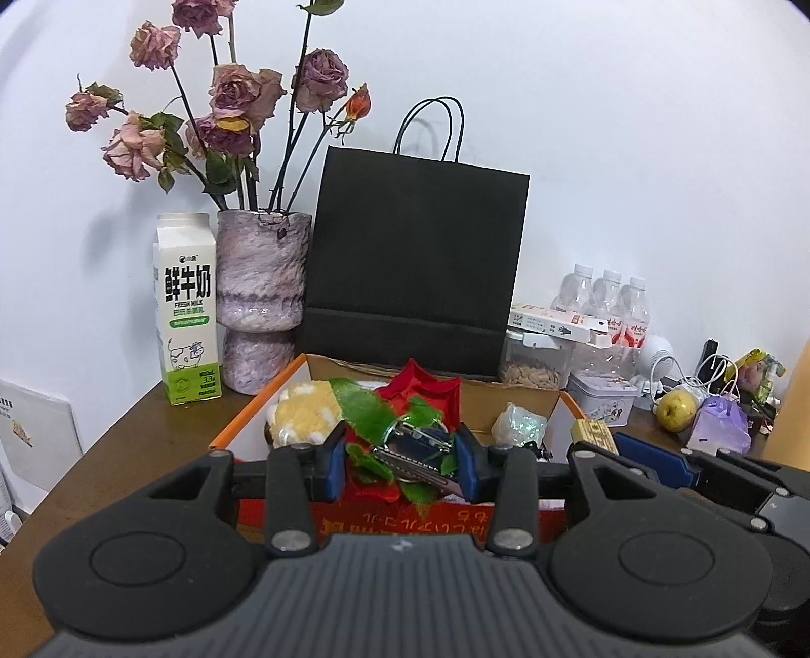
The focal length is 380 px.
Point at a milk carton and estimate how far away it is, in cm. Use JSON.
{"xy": [188, 309], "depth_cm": 39.6}
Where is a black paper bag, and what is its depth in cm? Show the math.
Pixel: (415, 263)
Edge pixels: (309, 249), (515, 278)
Apparent size = sqrt((515 - 309)^2 + (278 - 249)^2) = 208 px
Actual size ≈ 25.4 cm
Depth = focal length * actual size / apparent size = 380 * 25.4 / 208 = 46.4 cm
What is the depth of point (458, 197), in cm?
42.8
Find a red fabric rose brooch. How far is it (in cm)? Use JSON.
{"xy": [418, 393], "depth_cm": 13.6}
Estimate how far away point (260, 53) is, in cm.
44.2
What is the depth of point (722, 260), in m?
0.59
